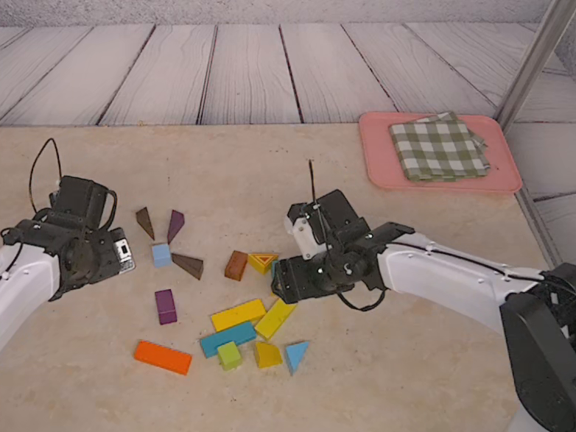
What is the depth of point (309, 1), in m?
1.044
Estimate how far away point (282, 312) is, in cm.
94.4
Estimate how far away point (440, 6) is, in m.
1.057
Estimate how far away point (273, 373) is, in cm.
88.2
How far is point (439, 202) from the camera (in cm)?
110.7
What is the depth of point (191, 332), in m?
0.934
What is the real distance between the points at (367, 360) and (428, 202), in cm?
36.9
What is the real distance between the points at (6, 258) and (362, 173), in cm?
78.1
